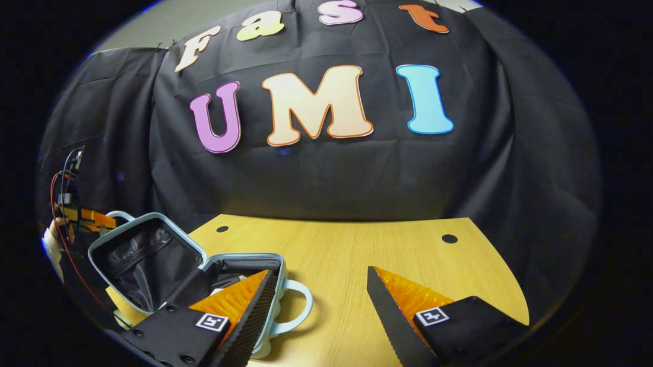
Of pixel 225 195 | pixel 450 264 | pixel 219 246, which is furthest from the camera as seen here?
pixel 225 195

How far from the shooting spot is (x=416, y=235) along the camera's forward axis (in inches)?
21.51

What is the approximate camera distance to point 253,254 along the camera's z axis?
1.396 feet

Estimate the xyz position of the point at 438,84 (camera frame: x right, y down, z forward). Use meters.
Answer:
(0.406, -0.408, 0.507)

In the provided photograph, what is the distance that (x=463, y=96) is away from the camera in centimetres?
49.1

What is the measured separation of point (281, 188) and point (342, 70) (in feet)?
1.834

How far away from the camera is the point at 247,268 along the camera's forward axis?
16.07 inches

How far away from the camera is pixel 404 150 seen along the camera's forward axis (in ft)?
1.926

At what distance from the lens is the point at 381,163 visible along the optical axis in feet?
2.018

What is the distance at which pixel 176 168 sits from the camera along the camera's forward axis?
2.502 ft

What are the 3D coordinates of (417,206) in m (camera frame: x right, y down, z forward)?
(0.328, 0.091, 0.628)

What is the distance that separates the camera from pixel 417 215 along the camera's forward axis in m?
0.637

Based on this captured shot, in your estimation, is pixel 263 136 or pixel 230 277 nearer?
pixel 230 277

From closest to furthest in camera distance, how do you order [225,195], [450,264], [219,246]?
1. [450,264]
2. [219,246]
3. [225,195]

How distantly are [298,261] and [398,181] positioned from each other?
1.423 feet

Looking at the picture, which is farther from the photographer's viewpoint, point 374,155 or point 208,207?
point 208,207

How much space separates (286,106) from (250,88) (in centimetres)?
19.1

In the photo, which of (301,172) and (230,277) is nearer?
(230,277)

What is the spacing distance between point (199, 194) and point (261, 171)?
40.6 cm

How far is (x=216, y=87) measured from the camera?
63.2 centimetres

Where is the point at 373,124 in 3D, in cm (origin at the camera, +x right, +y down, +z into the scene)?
(15.7, -22.2, 59.2)

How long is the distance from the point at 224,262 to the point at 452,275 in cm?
59.2

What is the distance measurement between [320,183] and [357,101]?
35.3 cm
